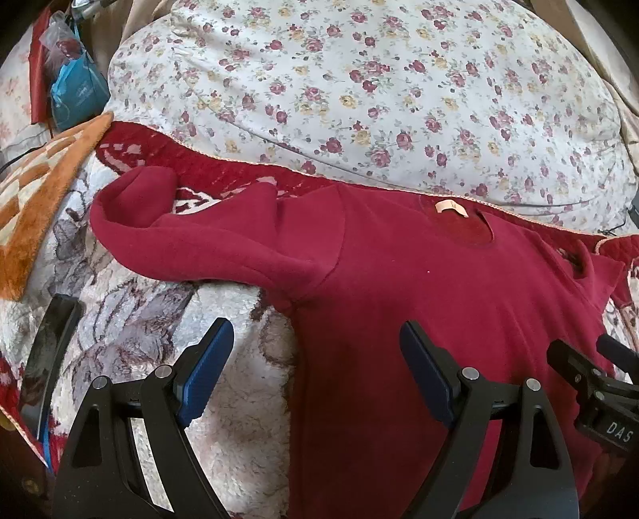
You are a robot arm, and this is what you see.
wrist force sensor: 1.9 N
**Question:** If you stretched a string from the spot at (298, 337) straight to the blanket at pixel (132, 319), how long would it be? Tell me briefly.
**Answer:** Looks like 5.1 inches.

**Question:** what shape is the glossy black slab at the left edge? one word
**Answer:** Rectangular

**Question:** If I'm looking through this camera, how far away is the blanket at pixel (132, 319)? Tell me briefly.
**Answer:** Approximately 5.7 inches.

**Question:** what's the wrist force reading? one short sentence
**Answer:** The wrist force sensor reads 1.9 N.

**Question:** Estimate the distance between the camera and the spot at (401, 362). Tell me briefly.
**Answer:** Maybe 5.1 inches.

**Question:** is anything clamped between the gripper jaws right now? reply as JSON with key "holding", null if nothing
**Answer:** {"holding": null}

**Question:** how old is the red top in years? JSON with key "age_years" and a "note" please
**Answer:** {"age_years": null, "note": "can't tell age from a photo"}

